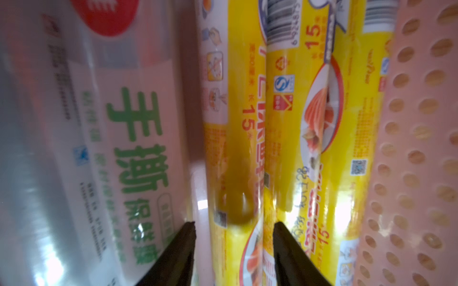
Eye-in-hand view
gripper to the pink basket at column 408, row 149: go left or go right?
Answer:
The side of the gripper that the pink basket at column 408, row 149 is on is the right.
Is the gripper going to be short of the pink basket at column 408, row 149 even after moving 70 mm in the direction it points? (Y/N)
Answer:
N
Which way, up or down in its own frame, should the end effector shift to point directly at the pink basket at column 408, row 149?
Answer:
In the gripper's frame, the vertical direction toward the pink basket at column 408, row 149 is up.
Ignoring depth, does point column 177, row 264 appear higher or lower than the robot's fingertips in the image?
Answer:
Point column 177, row 264 is lower in the image.
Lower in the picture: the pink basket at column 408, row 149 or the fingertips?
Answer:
The fingertips are lower in the picture.
